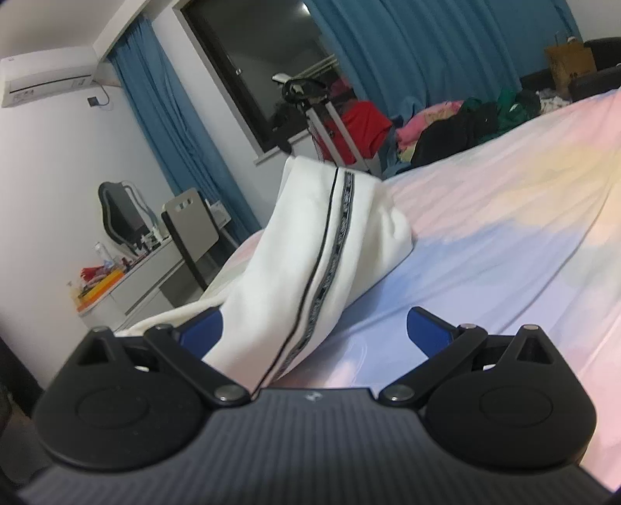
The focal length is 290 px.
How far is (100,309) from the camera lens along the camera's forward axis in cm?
107.0

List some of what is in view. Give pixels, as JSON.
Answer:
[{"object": "striped fabric", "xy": [330, 267]}]

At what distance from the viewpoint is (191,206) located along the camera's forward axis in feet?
5.475

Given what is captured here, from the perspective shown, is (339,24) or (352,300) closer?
(352,300)

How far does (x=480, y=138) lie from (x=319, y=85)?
0.836 m

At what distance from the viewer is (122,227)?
5.948ft

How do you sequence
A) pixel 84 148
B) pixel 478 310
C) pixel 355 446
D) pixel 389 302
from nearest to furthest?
pixel 355 446 < pixel 478 310 < pixel 389 302 < pixel 84 148

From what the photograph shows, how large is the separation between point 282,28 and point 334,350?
2.208m

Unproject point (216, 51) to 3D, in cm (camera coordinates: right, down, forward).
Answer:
(-81.7, -158.5, 185.2)

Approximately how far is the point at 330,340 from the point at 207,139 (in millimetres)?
2192

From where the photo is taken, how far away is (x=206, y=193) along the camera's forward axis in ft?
7.427

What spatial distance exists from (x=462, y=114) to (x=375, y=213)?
1008mm

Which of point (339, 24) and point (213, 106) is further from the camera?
point (213, 106)

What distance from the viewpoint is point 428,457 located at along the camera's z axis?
4.1 cm

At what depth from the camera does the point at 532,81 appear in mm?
1183

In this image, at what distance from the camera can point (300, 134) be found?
1937 mm

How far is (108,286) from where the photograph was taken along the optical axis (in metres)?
1.200

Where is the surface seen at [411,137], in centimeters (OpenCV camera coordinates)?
(49.8, -58.1, 140.1)
